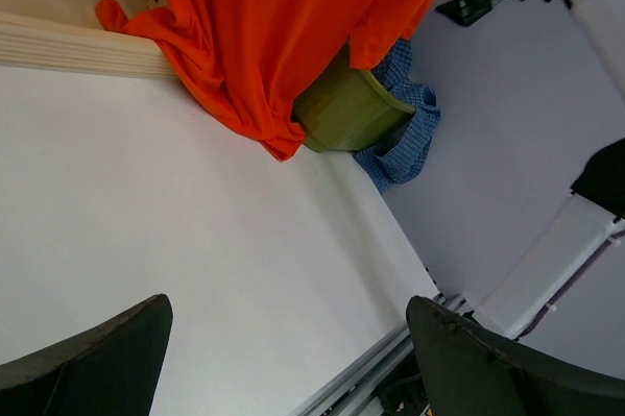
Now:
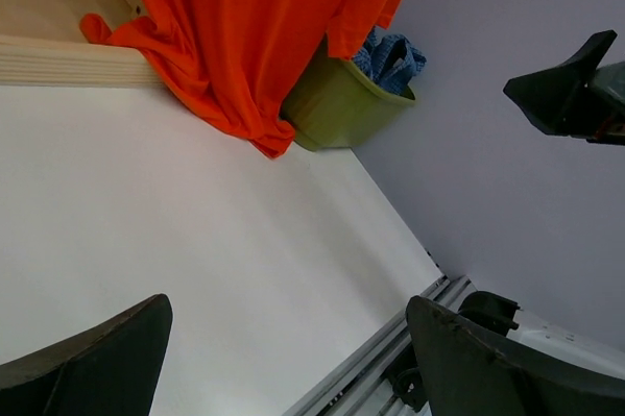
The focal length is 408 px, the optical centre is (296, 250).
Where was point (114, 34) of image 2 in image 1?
[130, 23]
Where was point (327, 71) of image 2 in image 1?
[343, 78]
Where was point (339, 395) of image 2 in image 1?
[329, 410]
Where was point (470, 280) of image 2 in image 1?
[465, 300]
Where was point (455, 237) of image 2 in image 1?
[455, 254]
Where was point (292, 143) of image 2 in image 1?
[301, 145]
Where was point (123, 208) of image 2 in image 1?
[126, 204]
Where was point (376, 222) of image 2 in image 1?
[378, 234]
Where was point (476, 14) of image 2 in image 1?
[498, 33]
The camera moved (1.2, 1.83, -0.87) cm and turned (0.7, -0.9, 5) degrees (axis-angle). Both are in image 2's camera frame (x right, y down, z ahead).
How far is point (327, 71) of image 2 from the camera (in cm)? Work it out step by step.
Match in image 1: (343, 78)
Lens distortion: small
Corrected for the turn = (343, 78) rotated by (-0.7, 0.9, -5) degrees = (334, 80)
Shift in y = 80 - 71 = 9 px, too small to triangulate
Depth ≈ 65.8 cm
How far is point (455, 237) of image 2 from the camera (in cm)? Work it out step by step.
Match in image 1: (455, 254)
Lens distortion: small
Corrected for the turn = (455, 254) rotated by (-0.7, 0.9, -5) degrees = (462, 245)
Shift in y = 245 - 237 = 8 px, too small to triangulate
Depth ≈ 87.0 cm
